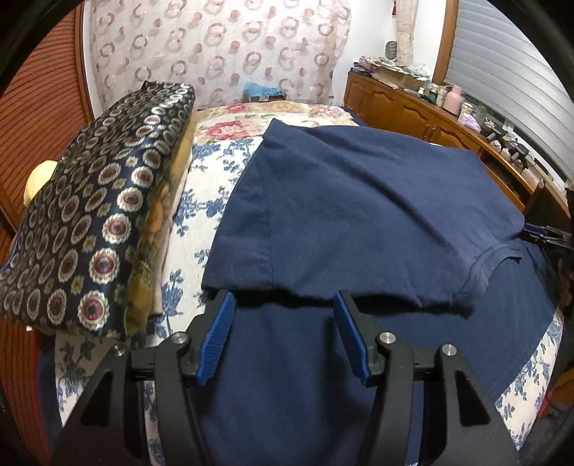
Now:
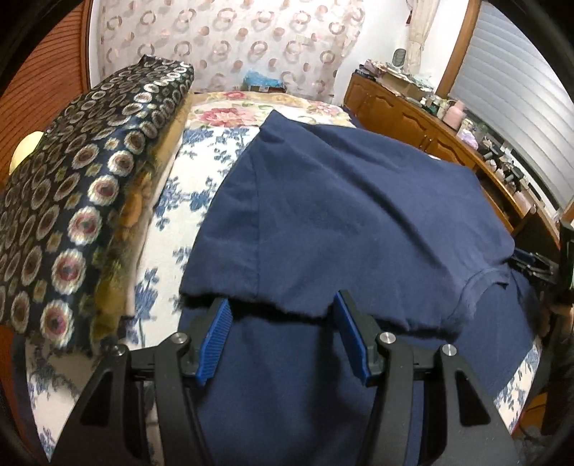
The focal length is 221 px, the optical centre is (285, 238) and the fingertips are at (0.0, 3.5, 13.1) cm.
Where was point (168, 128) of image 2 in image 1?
[178, 146]
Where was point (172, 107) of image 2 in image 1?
[180, 125]
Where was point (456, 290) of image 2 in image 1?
[465, 267]
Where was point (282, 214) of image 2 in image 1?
[290, 212]
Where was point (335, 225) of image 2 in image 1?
[341, 217]
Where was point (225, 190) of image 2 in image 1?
[236, 196]
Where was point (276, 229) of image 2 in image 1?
[285, 225]
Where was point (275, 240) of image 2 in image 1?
[285, 235]
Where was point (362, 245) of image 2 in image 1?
[368, 232]
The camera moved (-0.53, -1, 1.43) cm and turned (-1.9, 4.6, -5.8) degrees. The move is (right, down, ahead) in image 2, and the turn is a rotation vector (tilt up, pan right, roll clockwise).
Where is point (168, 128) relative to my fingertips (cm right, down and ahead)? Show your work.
In image 1: (178, 146)
Lens distortion: too large to triangulate
Depth by eye ≈ 14.6 cm
Right of the camera ≈ -9.6 cm
Down from the camera ≈ -9.0 cm
From the fingertips = (right, down, depth) - fingertips = (-9.6, -9.0, 14.6) - (0.0, 3.5, 13.1) = (-9.6, -12.5, 1.5) cm
Would closing now pinch that exact spot? no
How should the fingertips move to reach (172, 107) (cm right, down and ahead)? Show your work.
In image 1: (180, 125)
Lens distortion: too large to triangulate
Depth by eye ≈ 14.8 cm
Right of the camera ≈ -9.7 cm
Down from the camera ≈ -11.4 cm
From the fingertips = (right, down, depth) - fingertips = (-9.7, -11.4, 14.8) - (0.0, 3.5, 13.1) = (-9.7, -14.9, 1.7) cm
Would closing now pinch that exact spot? no
